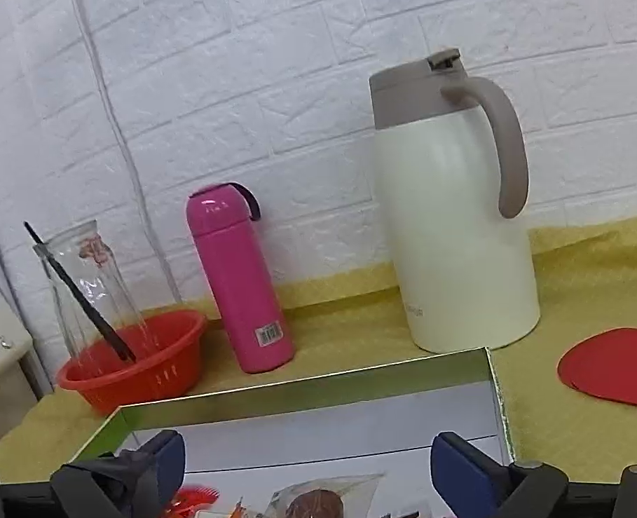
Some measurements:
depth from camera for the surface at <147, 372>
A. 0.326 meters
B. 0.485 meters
B
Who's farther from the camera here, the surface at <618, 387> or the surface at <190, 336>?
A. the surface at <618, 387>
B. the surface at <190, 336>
B
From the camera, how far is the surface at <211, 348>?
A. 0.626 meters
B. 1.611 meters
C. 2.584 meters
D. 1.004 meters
A
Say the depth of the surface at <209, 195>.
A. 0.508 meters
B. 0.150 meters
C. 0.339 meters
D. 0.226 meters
A
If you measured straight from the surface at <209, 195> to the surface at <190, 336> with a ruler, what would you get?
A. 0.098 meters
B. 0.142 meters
B
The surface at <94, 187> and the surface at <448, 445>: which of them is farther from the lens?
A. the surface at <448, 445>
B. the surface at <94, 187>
B
